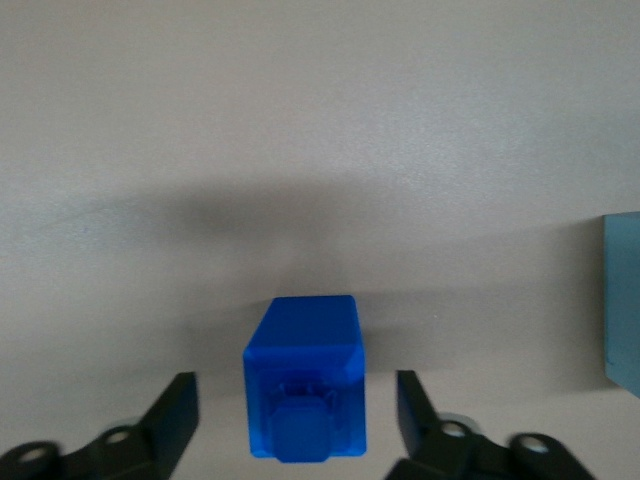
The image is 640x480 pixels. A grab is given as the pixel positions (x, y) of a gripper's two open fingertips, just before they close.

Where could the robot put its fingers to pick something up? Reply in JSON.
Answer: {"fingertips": [[226, 384], [390, 376]]}

